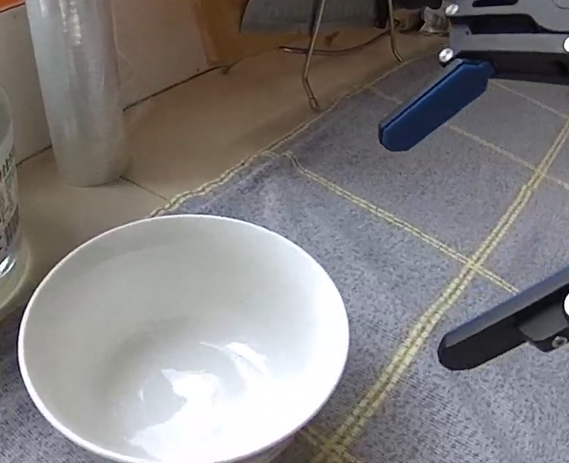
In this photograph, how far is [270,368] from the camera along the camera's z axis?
213 millimetres

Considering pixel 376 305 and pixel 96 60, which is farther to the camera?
pixel 96 60

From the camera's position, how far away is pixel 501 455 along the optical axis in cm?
20.0

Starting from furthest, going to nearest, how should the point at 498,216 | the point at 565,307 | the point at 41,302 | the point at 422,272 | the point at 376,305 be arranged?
the point at 498,216
the point at 422,272
the point at 376,305
the point at 41,302
the point at 565,307

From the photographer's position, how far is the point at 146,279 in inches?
8.51

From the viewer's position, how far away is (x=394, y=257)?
29.6 centimetres

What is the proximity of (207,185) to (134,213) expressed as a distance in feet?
0.155

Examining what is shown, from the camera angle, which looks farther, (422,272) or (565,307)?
(422,272)

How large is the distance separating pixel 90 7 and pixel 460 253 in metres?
0.241

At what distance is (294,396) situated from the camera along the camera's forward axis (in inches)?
7.42

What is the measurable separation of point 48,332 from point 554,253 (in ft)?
0.955

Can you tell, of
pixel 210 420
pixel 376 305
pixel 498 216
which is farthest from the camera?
pixel 498 216

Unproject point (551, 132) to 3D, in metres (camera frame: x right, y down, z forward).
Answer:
(0.247, -0.098, 0.463)

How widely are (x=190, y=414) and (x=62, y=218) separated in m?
0.157

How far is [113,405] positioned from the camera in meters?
0.195

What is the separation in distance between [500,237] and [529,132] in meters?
0.181

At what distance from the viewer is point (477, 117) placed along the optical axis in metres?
0.456

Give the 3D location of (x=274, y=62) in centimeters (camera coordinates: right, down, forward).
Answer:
(-0.3, -15.4, 49.4)

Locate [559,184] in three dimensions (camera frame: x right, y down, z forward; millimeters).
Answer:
(213, -44, 389)

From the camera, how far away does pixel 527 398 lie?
228mm

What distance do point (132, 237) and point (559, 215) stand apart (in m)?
0.292

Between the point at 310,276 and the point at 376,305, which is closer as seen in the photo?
the point at 310,276

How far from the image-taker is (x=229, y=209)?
1.005ft
